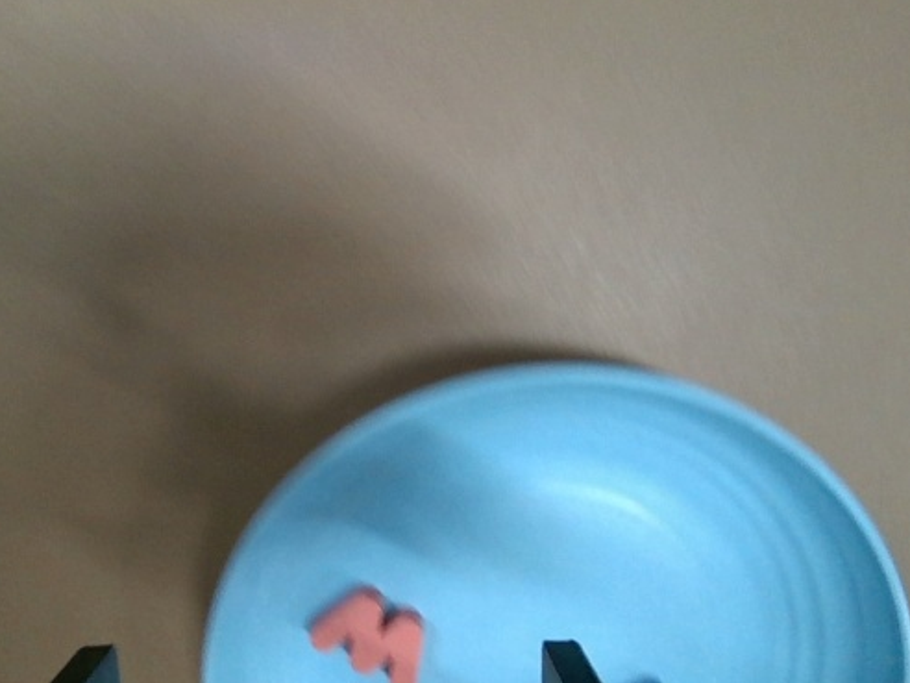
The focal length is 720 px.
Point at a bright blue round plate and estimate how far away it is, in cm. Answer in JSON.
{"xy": [620, 509], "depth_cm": 20.6}
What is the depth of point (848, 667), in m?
0.204
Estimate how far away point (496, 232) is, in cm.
19.6
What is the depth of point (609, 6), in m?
0.183
